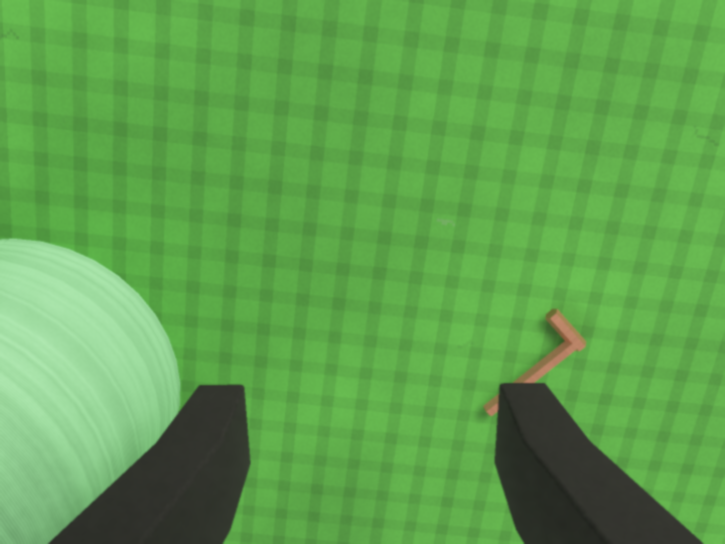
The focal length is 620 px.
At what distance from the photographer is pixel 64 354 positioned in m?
0.131

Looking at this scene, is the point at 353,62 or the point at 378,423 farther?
the point at 378,423

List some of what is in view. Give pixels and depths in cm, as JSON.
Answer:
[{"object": "hex key", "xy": [552, 358], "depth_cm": 17.5}]

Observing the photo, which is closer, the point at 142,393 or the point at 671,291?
the point at 142,393

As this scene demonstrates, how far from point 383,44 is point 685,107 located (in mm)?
79

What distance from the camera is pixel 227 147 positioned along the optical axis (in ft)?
0.528

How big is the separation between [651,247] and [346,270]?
0.084 m

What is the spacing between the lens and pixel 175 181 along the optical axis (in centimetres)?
16.4

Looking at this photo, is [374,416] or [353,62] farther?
[374,416]

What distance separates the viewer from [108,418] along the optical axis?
134 millimetres

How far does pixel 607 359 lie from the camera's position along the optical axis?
17.9 centimetres

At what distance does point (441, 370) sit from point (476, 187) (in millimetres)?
54

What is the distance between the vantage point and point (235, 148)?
161mm

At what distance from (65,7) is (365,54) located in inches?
2.92

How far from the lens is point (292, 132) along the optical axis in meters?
0.160

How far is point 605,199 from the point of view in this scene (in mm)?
166

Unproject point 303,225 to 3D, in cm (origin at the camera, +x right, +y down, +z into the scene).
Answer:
(-1.6, -1.3, 16.7)

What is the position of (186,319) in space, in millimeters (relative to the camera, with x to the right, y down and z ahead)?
(-50, 14, 175)
